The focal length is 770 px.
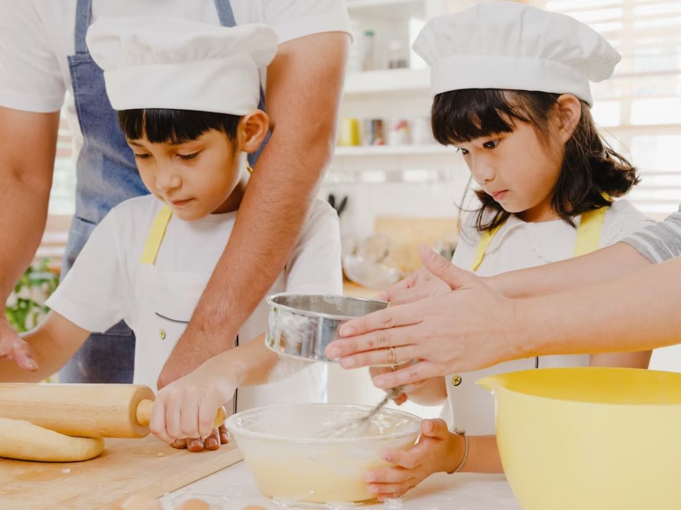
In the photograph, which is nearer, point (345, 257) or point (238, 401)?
point (238, 401)

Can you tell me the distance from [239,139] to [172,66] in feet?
0.55

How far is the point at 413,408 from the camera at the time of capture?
105 inches

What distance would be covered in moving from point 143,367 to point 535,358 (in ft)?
2.30

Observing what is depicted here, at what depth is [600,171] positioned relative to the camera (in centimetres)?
127

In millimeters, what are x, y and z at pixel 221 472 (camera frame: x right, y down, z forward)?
(-156, 284, 1007)

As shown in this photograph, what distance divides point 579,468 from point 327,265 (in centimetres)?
74

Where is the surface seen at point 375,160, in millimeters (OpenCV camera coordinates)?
(160, -432, 3514)

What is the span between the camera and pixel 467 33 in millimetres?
1204

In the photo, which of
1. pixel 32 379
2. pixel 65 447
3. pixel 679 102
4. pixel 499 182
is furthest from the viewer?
pixel 679 102

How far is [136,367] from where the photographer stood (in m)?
1.44

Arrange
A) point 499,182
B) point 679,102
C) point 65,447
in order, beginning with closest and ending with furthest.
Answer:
point 65,447 → point 499,182 → point 679,102

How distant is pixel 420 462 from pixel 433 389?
1.71 feet

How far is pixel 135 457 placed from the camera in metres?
1.04

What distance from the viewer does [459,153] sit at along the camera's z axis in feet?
10.6

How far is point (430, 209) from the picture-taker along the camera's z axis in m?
3.38

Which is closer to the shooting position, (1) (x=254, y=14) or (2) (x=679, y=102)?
(1) (x=254, y=14)

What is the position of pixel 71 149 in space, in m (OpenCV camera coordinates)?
(-1.13, -0.44, 3.26)

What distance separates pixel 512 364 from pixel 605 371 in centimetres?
43

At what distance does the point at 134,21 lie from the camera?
1.22 meters

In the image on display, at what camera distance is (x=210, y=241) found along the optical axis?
146 centimetres

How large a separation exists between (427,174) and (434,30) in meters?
2.12

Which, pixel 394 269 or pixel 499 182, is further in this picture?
pixel 394 269
